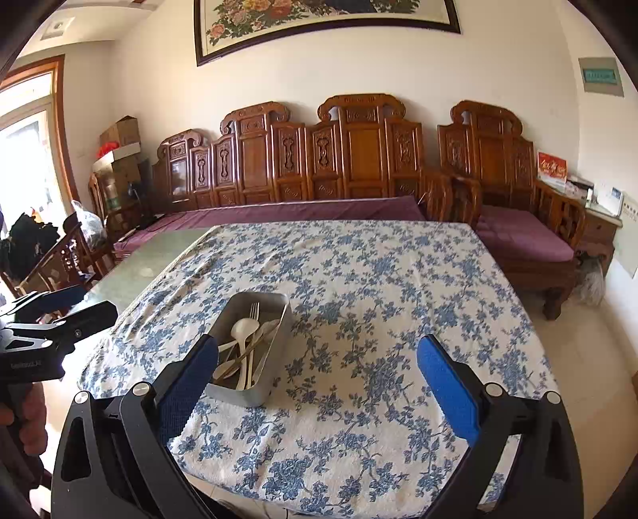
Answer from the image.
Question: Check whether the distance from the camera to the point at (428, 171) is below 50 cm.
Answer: no

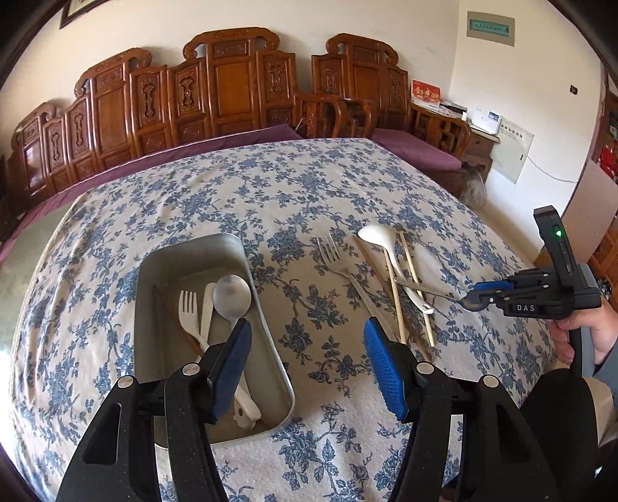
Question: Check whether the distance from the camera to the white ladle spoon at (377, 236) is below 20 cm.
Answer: no

